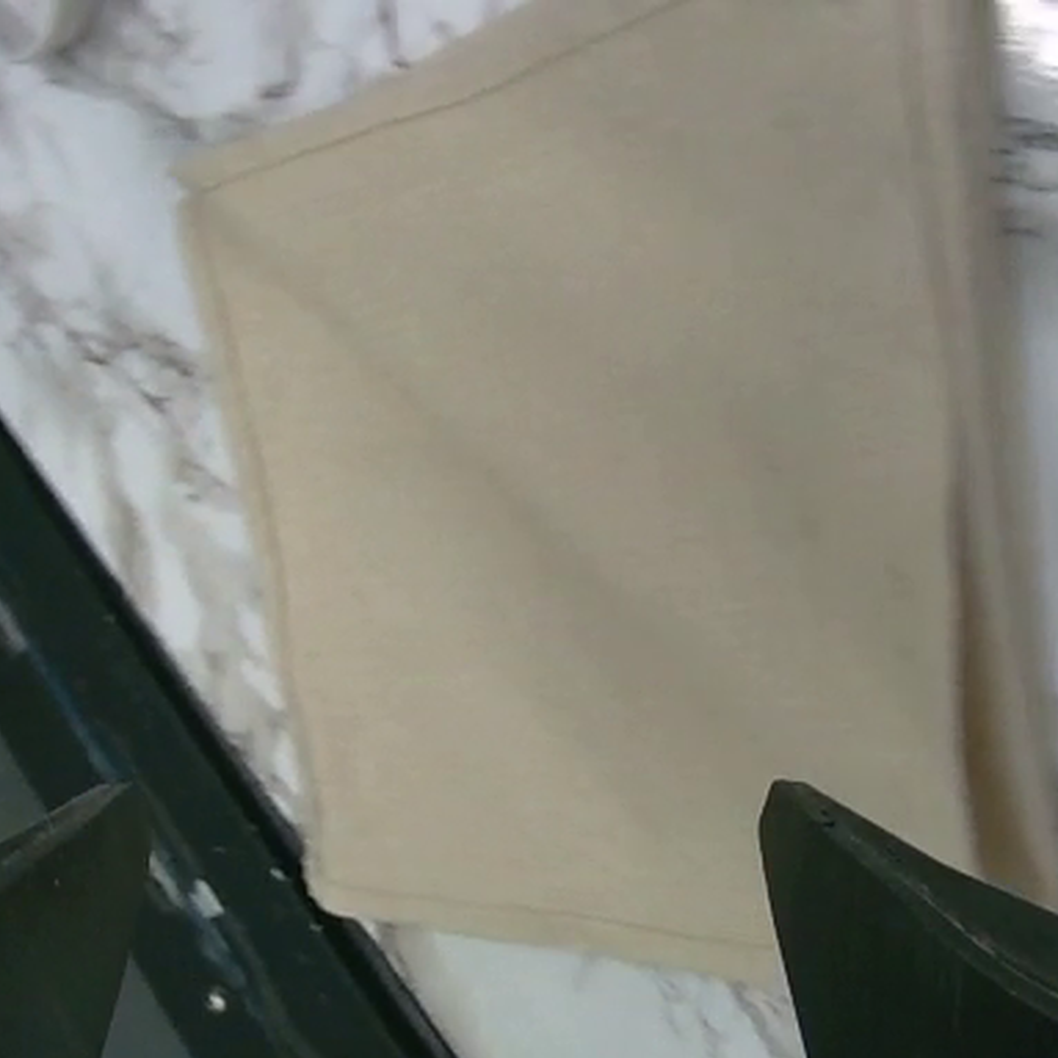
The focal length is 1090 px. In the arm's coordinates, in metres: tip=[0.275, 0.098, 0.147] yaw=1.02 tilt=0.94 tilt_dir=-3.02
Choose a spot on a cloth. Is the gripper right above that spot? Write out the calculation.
Cloth: pixel (606, 319)
Where the gripper would land: (849, 664)
Error right in the image ≈ -0.067 m
Error up in the image ≈ 0.082 m
Image right, in the arm's axes = (cos(yaw), sin(yaw)) = (cos(1.02), sin(1.02)) = (0.523, 0.852)
Image up, in the arm's axes = (-sin(yaw), cos(yaw)) = (-0.852, 0.523)
Move = error right × image right + error up × image up = -0.067 × (0.523, 0.852) + 0.082 × (-0.852, 0.523) = (-0.105, -0.014) m
Goal = tip + move = (0.275, 0.098) + (-0.105, -0.014) = (0.170, 0.084) m
Distance to move = √((-0.105)² + (-0.014)²) = 0.106 m
Lined up (within 0.02 m)? 0.106 ≥ 0.02, so no
